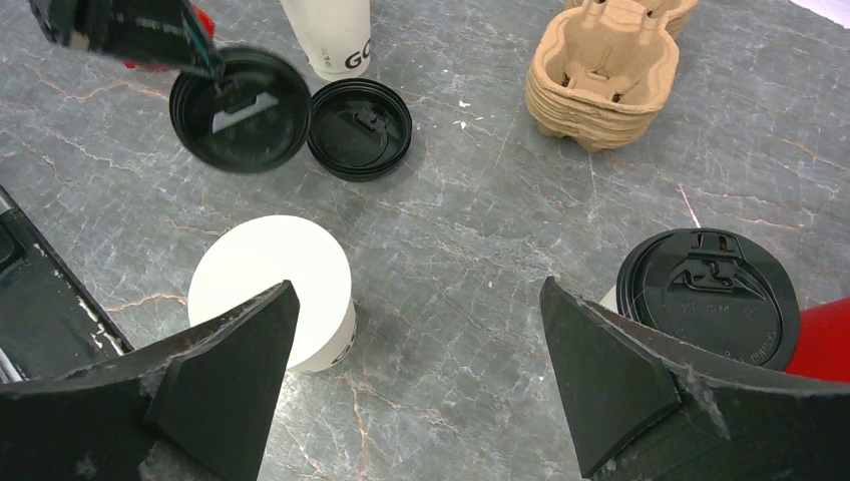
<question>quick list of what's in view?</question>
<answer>paper cups, black lids, cardboard carriers, gripper jaws, gray marbled surface</answer>
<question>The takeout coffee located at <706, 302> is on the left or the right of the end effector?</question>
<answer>right</answer>
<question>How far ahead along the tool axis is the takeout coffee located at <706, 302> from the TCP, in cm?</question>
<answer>around 3.4 cm</answer>
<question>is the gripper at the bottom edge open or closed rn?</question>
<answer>open, jaws wide apart</answer>
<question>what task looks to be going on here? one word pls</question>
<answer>lidding</answer>
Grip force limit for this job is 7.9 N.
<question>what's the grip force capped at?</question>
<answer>Grip force is capped at 7.9 N.</answer>
